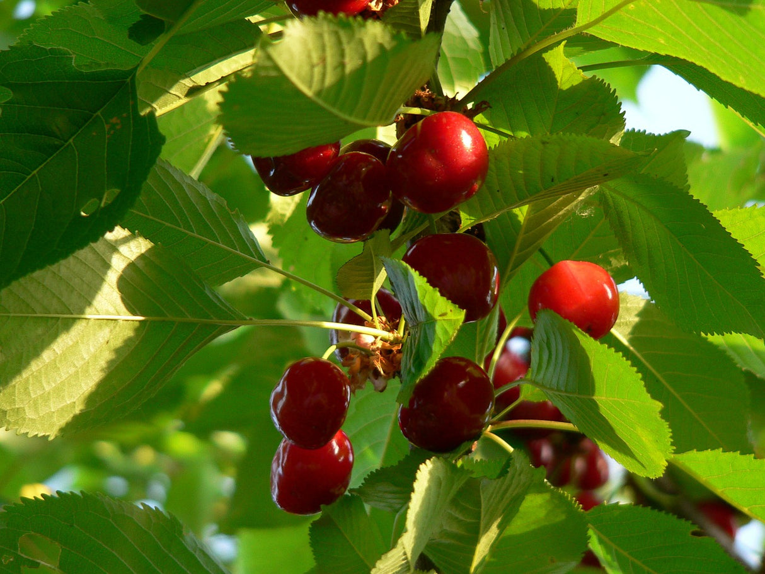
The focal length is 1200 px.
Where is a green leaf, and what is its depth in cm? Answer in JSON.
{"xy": [324, 84], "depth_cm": 23.9}
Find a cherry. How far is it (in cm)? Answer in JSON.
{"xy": [438, 163], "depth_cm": 27.2}
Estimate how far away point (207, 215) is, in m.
0.330
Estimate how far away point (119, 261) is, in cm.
30.9
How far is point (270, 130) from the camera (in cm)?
24.8
